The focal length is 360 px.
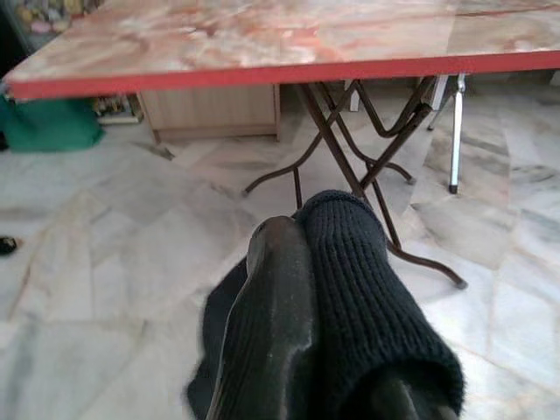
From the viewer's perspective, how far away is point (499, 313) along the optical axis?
0.91m

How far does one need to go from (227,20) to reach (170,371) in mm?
761

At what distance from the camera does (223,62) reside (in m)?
0.33

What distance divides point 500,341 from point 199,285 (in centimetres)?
78.2

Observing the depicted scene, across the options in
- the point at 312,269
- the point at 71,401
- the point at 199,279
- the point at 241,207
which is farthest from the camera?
the point at 241,207

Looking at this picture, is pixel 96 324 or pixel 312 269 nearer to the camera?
pixel 312 269

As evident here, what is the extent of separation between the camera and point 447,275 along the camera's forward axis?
92.9 centimetres

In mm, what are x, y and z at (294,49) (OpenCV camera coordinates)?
(10, -154, 343)

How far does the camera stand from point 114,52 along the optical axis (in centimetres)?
35.7

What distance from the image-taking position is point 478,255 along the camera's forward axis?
1.06 meters

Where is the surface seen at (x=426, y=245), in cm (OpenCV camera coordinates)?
(43.9, 11.3, 109.3)

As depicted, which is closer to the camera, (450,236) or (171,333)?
(171,333)

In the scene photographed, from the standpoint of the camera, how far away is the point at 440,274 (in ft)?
3.32

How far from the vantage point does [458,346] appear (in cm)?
85.4

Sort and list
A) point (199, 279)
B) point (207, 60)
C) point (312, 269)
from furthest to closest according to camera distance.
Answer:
point (199, 279)
point (207, 60)
point (312, 269)

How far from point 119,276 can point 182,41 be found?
85.3 cm

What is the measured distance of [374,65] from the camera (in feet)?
1.10

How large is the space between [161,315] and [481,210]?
106.5 centimetres

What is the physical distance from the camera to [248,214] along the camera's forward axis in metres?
1.22

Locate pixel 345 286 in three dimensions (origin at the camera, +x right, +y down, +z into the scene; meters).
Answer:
(0.011, 0.014, 0.065)

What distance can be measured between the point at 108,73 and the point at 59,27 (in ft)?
5.05

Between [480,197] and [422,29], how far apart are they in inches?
41.12

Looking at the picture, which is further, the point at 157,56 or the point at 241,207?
the point at 241,207
